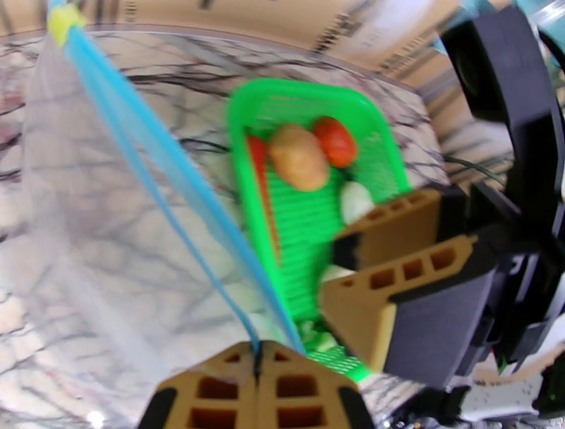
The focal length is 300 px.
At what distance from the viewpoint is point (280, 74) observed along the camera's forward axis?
48.6 centimetres

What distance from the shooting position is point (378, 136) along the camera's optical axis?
0.425 meters

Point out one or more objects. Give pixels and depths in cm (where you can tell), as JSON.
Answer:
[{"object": "zipper", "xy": [202, 185]}, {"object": "green basket", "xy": [304, 226], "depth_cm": 40.7}, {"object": "zip-top bag", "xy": [92, 233], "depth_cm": 30.5}]

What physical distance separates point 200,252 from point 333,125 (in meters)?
0.256

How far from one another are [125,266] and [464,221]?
325mm

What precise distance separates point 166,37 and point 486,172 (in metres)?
0.785

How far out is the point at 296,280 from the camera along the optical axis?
37.8 centimetres

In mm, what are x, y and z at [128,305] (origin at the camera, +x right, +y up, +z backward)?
(-151, -108, -298)

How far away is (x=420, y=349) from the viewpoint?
74 millimetres

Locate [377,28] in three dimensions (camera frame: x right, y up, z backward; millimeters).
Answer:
(237, 373, -485)

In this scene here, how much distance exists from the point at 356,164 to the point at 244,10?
328 mm

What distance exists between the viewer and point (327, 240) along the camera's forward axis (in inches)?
16.31

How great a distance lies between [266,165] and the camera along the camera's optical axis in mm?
414

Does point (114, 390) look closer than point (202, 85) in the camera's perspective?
Yes

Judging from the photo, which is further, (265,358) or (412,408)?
(412,408)

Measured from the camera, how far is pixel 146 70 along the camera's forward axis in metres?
0.388

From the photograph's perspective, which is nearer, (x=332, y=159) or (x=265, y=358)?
(x=265, y=358)

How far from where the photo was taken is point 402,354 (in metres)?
0.076
